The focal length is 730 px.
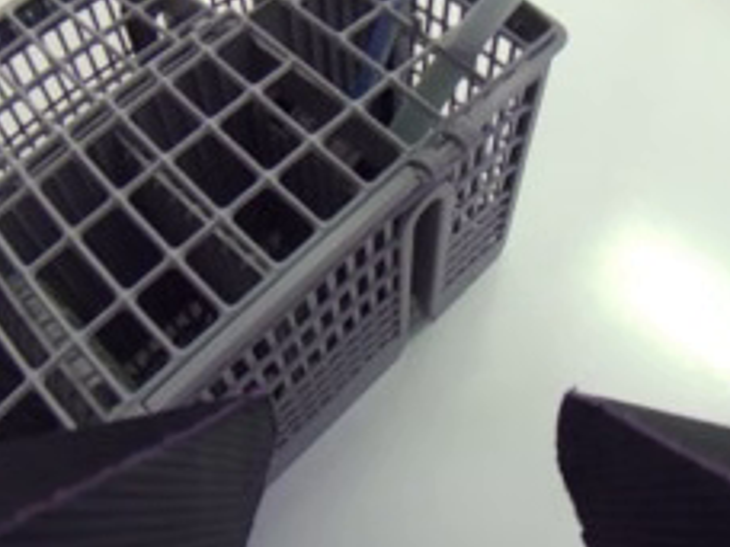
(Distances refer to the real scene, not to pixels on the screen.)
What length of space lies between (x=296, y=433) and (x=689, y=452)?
0.180 m

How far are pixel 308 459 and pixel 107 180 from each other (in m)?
0.131

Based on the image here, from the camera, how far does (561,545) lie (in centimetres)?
23.7

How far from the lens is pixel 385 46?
0.625 ft

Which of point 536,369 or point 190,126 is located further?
point 536,369

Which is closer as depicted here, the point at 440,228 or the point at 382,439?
the point at 440,228

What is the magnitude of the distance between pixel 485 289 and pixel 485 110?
0.386ft

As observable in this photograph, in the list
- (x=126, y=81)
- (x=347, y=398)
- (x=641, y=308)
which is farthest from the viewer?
(x=641, y=308)

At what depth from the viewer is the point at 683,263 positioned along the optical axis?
28.7 centimetres

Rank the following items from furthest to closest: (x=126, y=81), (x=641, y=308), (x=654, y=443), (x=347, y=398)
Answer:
(x=641, y=308)
(x=347, y=398)
(x=126, y=81)
(x=654, y=443)

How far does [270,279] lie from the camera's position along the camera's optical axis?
0.514ft

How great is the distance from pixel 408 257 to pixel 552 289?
0.340 feet

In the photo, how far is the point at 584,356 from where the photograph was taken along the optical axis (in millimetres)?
271

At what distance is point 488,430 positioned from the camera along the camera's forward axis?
0.259 meters

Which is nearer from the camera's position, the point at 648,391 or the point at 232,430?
the point at 232,430

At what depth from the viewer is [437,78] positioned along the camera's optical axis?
0.596ft

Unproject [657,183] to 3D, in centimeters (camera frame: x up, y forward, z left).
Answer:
(3.9, 30.7, -13.2)

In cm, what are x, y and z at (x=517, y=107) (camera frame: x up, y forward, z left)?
(4.6, 19.6, -4.2)

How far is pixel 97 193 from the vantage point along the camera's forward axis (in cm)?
18.4

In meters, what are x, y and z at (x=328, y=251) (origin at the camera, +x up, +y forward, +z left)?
(0.005, 0.160, 0.008)

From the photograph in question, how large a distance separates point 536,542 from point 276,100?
0.561 feet

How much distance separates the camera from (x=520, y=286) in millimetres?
286

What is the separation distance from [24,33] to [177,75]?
0.063 metres
